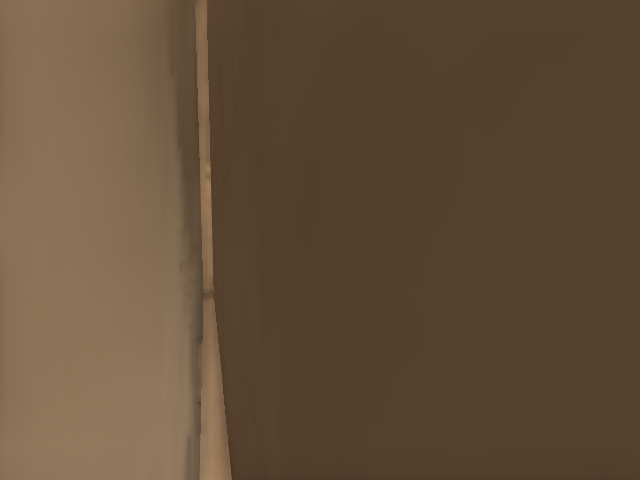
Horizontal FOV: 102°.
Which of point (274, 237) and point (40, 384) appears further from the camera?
point (274, 237)

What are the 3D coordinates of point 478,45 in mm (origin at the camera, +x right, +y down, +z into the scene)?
(37, -45, 61)

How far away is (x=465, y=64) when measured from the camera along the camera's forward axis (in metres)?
0.064

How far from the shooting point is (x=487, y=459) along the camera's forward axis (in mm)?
61

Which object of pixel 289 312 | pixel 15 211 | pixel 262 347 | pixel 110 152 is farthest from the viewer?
pixel 262 347

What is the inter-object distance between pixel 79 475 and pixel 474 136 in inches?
6.25

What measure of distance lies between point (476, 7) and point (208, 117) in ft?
9.872

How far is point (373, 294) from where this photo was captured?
0.101m

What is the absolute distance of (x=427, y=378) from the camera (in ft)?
0.254

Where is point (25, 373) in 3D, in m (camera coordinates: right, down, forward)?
(-0.071, 0.032, 0.063)

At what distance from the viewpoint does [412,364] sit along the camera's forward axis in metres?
0.083

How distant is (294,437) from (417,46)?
0.250 m

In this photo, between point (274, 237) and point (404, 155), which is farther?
point (274, 237)

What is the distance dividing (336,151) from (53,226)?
0.351ft

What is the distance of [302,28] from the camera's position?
165mm

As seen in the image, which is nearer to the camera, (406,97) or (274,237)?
(406,97)

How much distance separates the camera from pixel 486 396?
0.061 metres

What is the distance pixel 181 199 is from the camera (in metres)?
0.492

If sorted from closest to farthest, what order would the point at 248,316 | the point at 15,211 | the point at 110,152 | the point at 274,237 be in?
the point at 15,211, the point at 110,152, the point at 274,237, the point at 248,316

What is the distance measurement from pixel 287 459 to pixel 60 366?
0.215m

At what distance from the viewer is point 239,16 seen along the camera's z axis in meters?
0.428

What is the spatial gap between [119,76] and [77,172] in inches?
3.35

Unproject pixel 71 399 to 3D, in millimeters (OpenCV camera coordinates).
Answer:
(-80, 51, 84)
